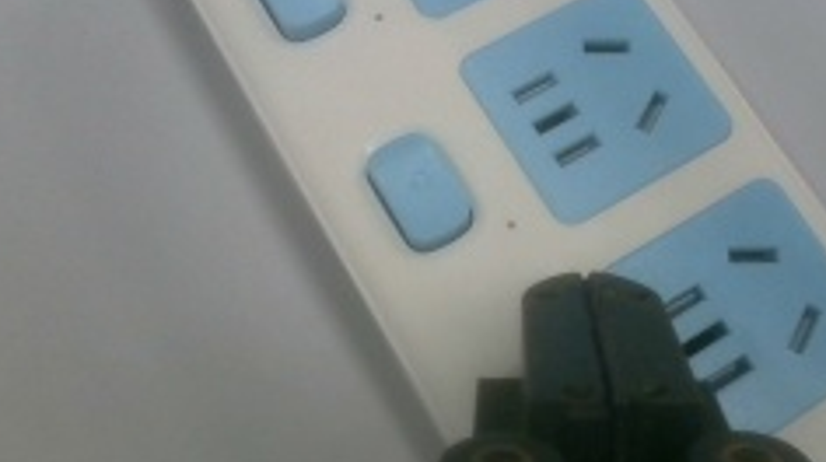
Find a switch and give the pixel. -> (421, 190)
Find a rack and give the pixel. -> rack not found
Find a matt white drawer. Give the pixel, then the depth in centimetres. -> no matt white drawer visible
